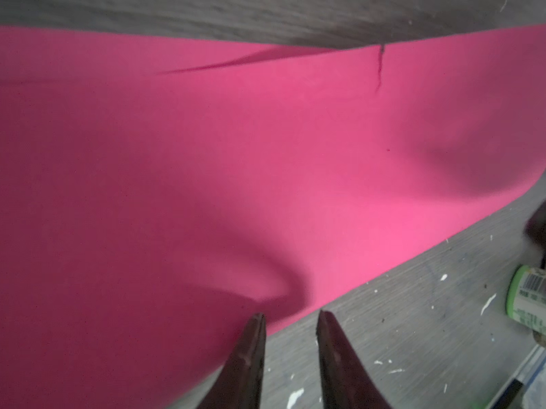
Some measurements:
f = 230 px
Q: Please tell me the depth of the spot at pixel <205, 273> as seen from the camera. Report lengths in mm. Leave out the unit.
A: 83
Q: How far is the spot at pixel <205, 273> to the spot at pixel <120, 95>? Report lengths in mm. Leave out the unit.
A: 57
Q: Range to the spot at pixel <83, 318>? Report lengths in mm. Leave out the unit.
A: 70
